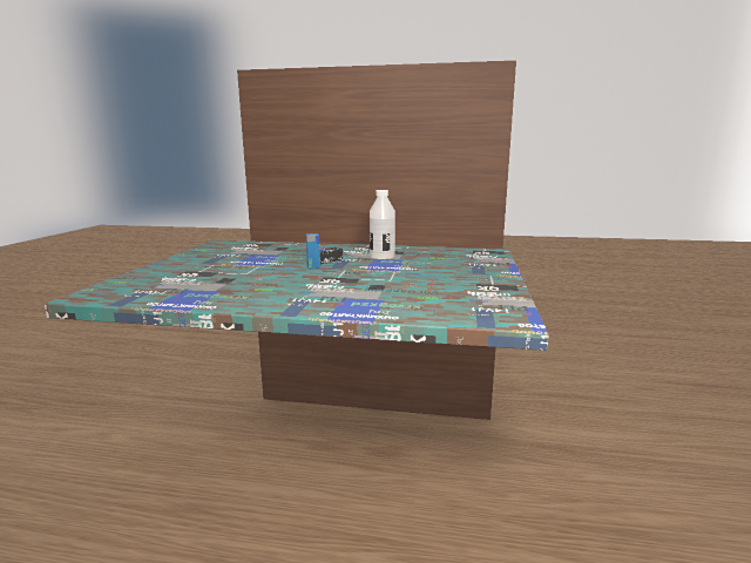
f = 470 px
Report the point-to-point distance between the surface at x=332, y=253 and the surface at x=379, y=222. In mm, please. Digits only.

143

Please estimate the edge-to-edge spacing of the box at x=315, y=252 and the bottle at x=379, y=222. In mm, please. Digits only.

154

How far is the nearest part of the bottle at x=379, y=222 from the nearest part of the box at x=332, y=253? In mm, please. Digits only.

76

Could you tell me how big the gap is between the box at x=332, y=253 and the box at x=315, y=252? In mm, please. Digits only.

14

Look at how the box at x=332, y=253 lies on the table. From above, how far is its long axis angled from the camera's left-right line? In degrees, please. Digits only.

44

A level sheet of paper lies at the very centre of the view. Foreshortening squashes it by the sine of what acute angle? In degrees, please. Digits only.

16

